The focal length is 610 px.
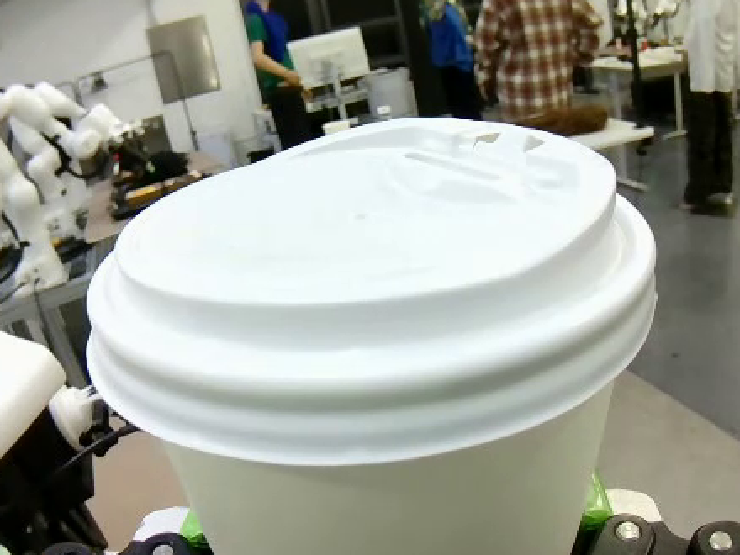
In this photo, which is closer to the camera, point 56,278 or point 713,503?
point 713,503

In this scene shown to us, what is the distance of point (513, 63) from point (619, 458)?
5.251 ft

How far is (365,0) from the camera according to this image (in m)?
6.00

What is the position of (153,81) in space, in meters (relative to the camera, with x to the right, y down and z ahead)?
(-2.172, -1.984, 5.731)

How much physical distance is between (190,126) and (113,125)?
4.00 meters

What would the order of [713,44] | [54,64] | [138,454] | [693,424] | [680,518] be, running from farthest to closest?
[54,64]
[713,44]
[693,424]
[680,518]
[138,454]

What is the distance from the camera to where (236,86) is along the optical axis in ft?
19.82

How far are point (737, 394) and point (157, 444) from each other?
2006mm

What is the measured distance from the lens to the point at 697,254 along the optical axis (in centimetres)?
299.1

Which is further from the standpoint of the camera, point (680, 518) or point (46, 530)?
point (680, 518)

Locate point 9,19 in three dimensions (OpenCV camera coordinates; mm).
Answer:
(-3558, -2578, 4970)

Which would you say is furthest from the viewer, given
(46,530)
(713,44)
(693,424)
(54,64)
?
(54,64)

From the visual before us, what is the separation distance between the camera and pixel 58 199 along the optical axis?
2683mm

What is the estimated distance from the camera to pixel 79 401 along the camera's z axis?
28.8 centimetres

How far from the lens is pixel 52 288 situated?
1963mm

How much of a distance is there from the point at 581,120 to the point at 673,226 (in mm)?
1703

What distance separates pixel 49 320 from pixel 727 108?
3685 millimetres

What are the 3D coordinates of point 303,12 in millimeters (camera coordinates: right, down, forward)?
(-685, -2757, 5972)

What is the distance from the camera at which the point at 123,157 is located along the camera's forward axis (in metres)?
2.17

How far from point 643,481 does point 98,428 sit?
5.994 feet

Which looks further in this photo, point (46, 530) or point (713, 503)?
point (713, 503)

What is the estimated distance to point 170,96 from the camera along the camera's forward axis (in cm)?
583.9

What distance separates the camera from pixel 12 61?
5.11 meters
